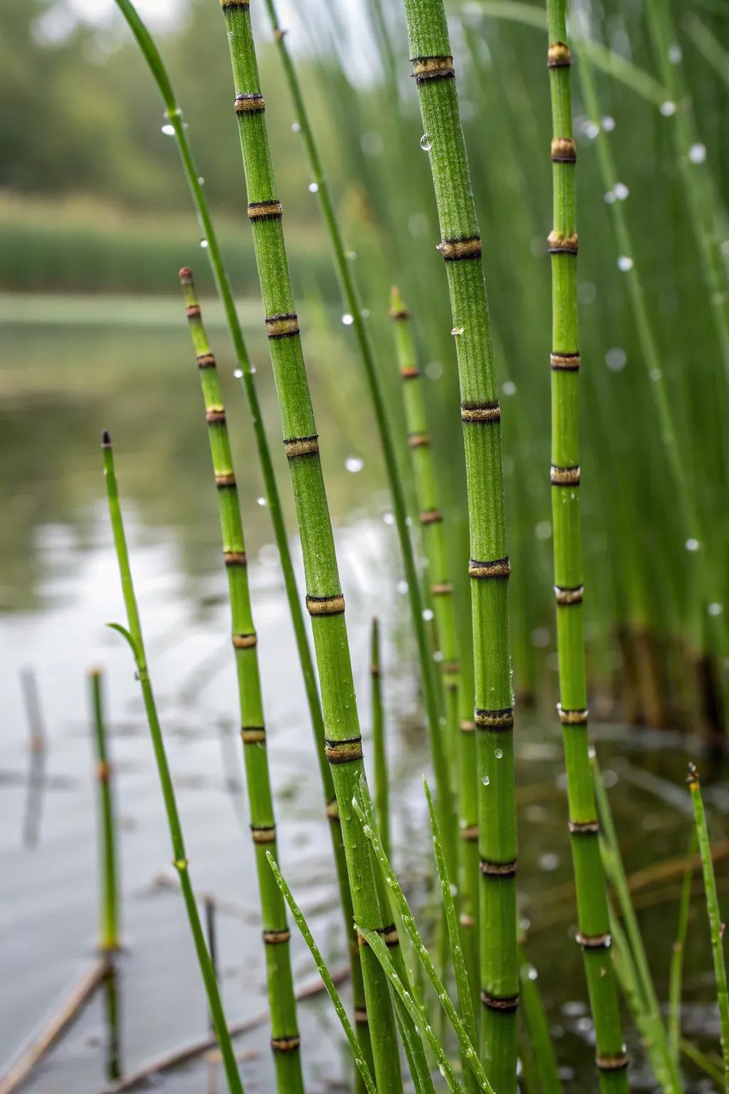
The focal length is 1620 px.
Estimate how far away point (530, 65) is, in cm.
115.4
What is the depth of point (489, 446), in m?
0.476
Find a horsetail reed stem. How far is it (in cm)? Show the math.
Pixel: (314, 528)
Edge pixels: (237, 8), (390, 1087)
Span in pixels = √((390 - 237)² + (1087 - 8)²) = 1090 px
True span ≈ 32.3 cm
Depth = focal length · true span / span in pixels = 1620 · 32.3 / 1090 = 48.0 cm
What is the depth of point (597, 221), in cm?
116.0
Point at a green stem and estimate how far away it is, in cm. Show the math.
Pixel: (106, 824)
Edge pixels: (97, 669), (110, 951)
Span in pixels = √((110 - 97)² + (951 - 669)²) = 282 px
True span ≈ 15.2 cm
Depth = focal length · true span / span in pixels = 1620 · 15.2 / 282 = 87.3 cm
